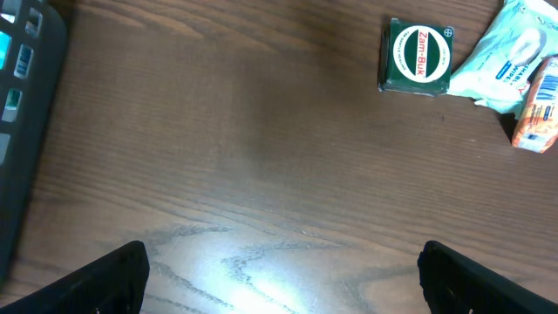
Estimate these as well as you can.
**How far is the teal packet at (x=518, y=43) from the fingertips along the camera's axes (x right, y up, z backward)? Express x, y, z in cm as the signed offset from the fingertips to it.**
(22.3, 14.1, -16.8)

